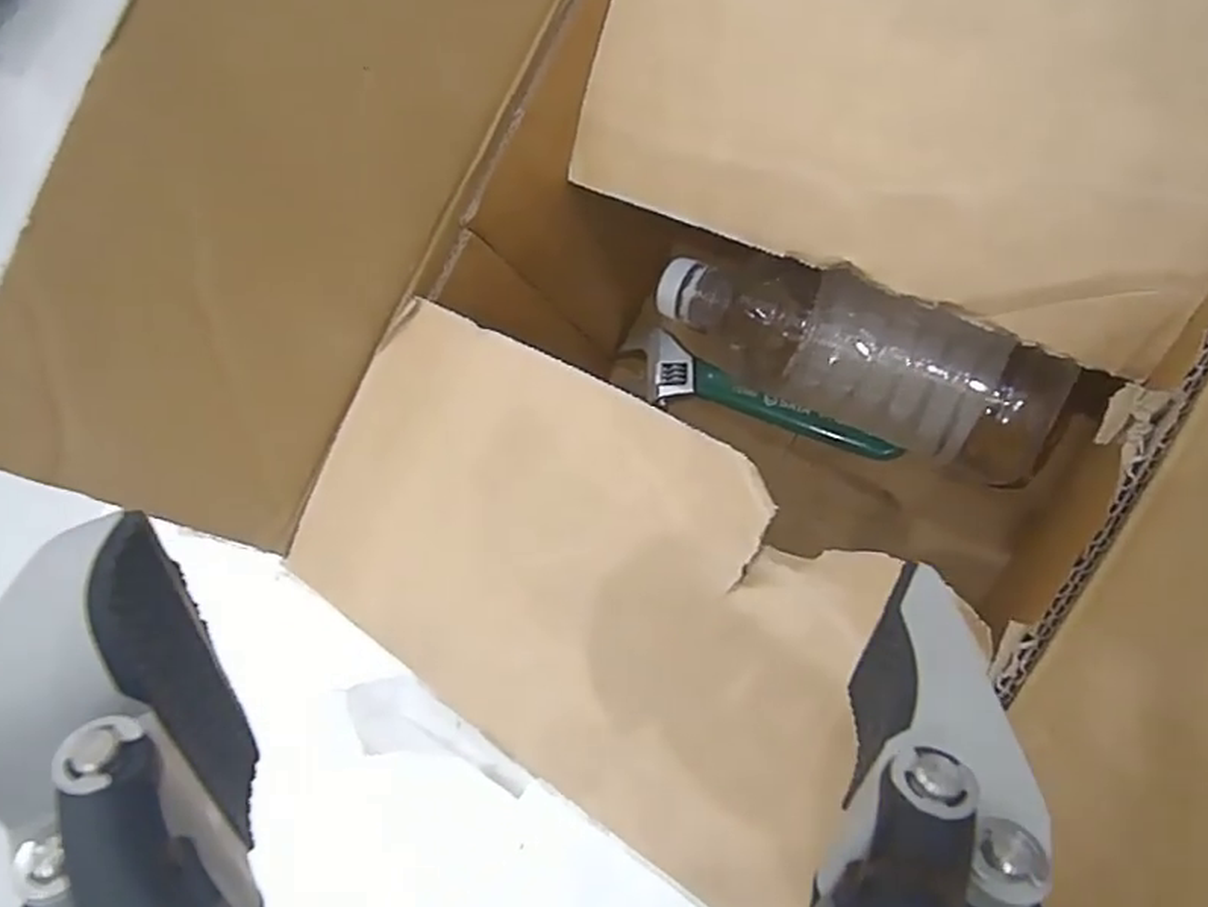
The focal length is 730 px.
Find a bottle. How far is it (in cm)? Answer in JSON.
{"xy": [914, 375], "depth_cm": 27.6}
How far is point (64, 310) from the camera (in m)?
0.233
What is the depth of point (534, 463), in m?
0.248
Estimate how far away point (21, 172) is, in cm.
200.2
